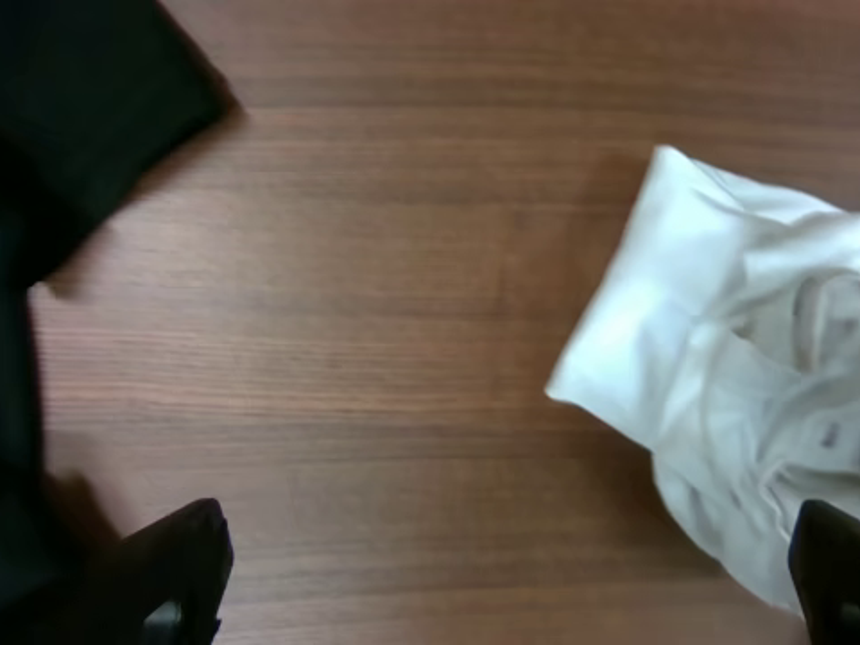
Question: hand lined up w/ the white cloth at (791, 328) to within 47 mm? True or false?
Answer: False

Question: How far left/right must the TCP travel to sit in line with the fabric at (77, 88)?
Answer: Roughly 180 mm to the left.

Question: End effector frame, image vertical: up or down toward the fabric at (77, 88)?
Answer: The answer is up.

Question: how far do I still have to push forward to be even with the fabric at (77, 88)
Answer: 185 mm along the approach axis.

Question: Tell me the along-axis distance from the gripper's tips to the white cloth at (791, 328).
Answer: About 118 mm.

